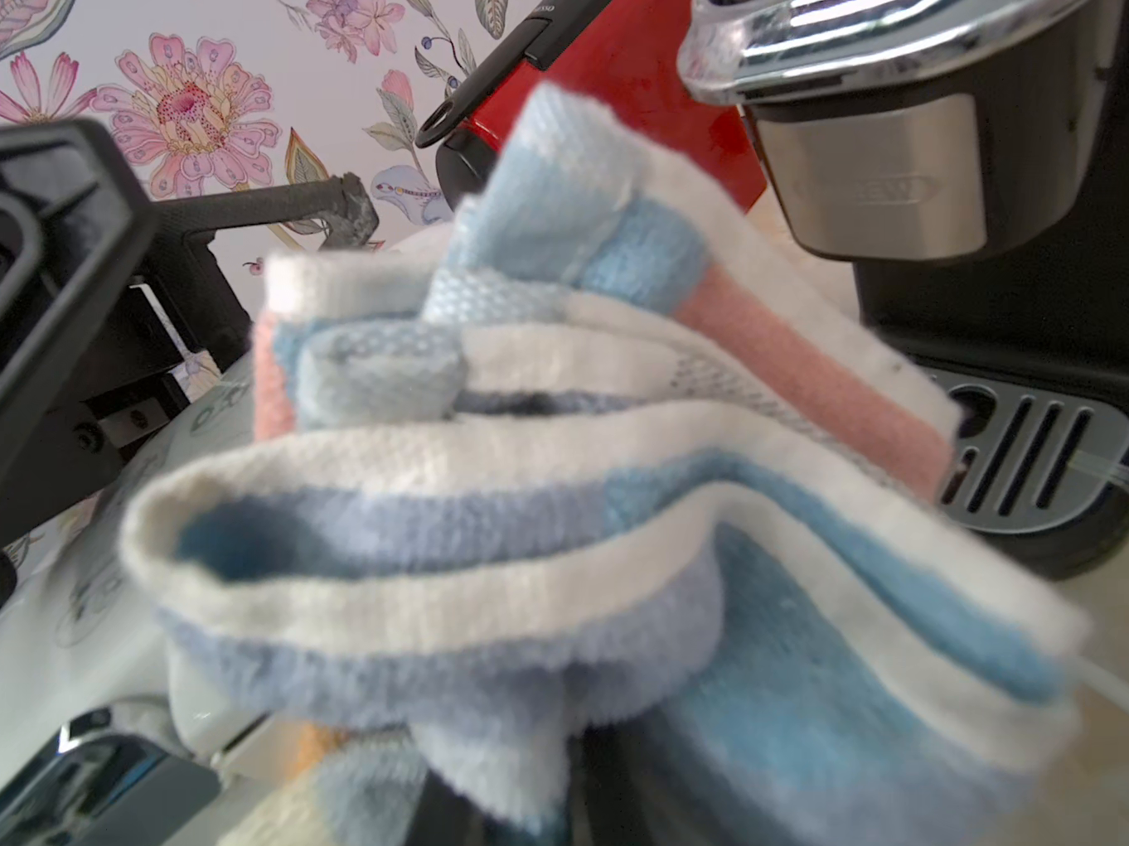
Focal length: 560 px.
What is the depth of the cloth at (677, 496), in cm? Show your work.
True size: about 7.9 cm
Edge pixels: (429, 765), (843, 317)
Size in pixels = sqrt((843 - 429)^2 + (765 - 317)^2) = 610 px
Depth = focal length * true size / size in pixels = 560 * 7.9 / 610 = 7.3 cm
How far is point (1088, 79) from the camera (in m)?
0.12
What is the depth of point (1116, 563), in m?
0.21
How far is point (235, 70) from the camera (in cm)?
55.4
